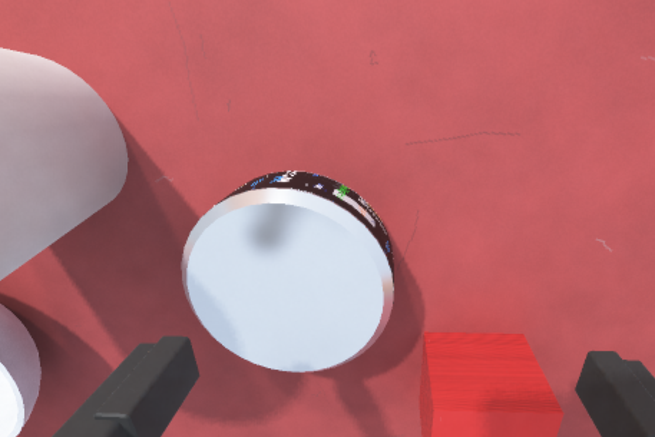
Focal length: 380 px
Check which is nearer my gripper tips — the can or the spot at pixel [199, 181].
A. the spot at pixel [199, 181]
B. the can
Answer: B
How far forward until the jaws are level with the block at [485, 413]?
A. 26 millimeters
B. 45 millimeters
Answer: A
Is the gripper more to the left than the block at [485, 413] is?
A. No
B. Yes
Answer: B
